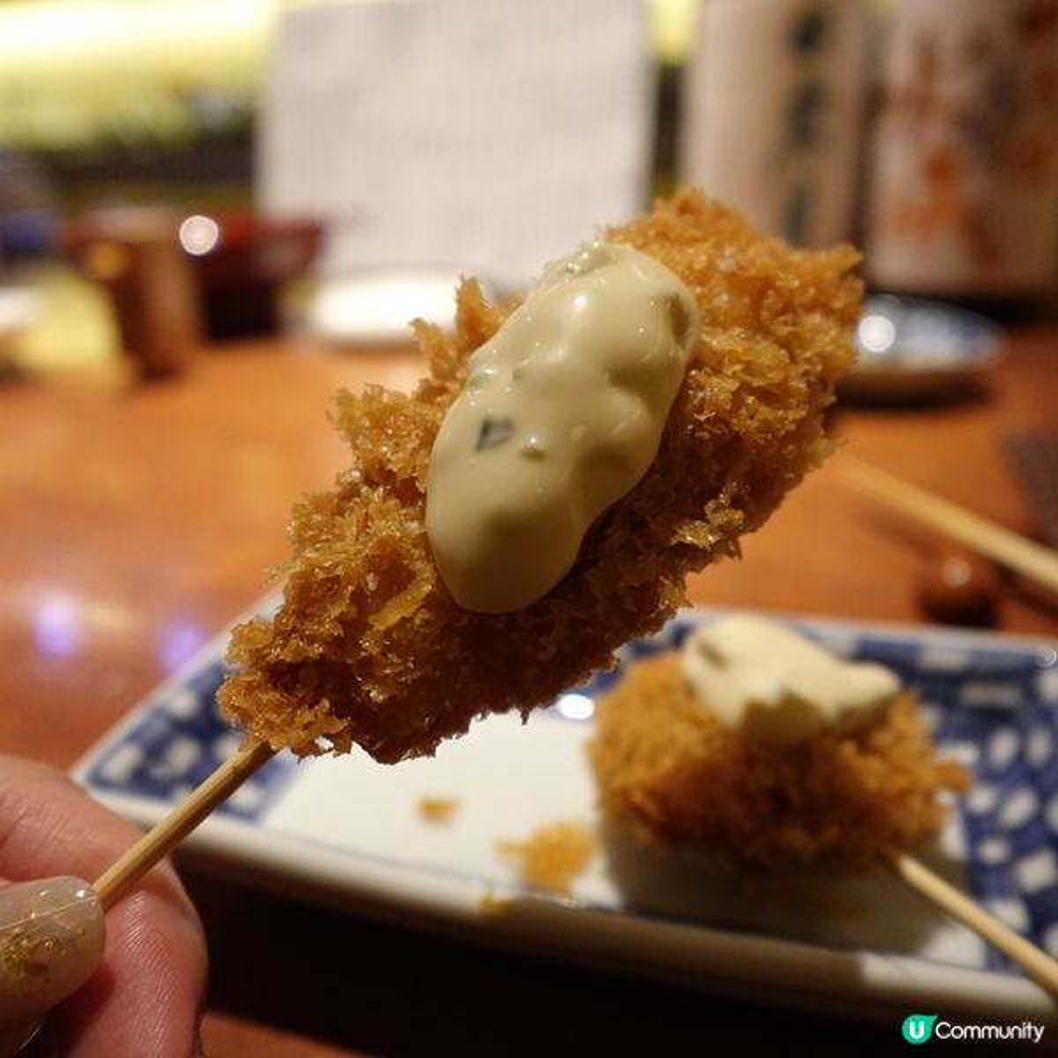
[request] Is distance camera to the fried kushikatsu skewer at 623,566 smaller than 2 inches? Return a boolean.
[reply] False
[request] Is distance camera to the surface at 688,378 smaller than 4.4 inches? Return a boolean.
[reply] False
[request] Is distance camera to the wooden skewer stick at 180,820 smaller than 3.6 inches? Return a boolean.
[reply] False
